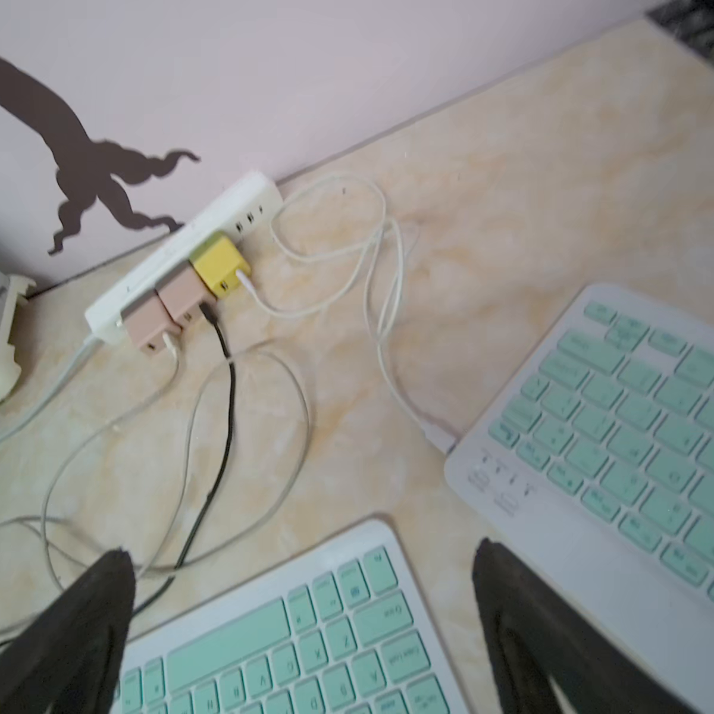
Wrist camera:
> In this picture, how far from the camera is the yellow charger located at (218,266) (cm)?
38.3 centimeters.
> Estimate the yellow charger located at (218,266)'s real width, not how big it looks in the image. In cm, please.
4.4 centimeters.
